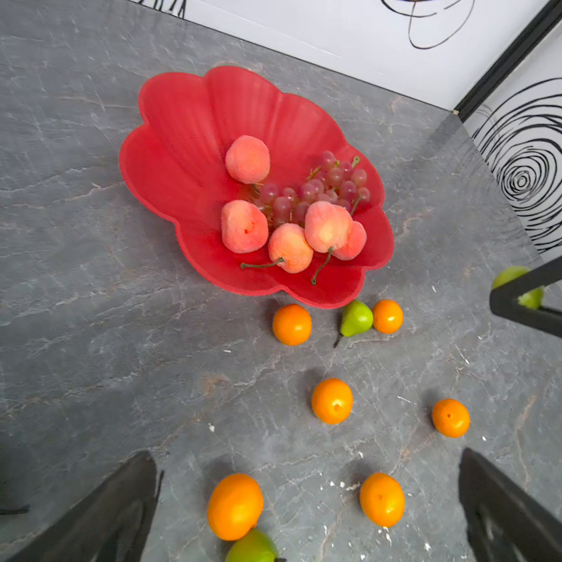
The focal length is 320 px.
To pan the camera from the round orange plastic ball at (235, 506) toward the green pear at (357, 319), which way should it not turn, right or left? left
If the round orange plastic ball at (235, 506) were nudged slightly to the left in the image, would the gap between it and the green pear at (357, 319) in the photo shrink? no
If you slide a sheet of paper down over the printed photo from its top edge, which of the green pear at (357, 319) or the round orange plastic ball at (235, 506) gets hidden first? the green pear
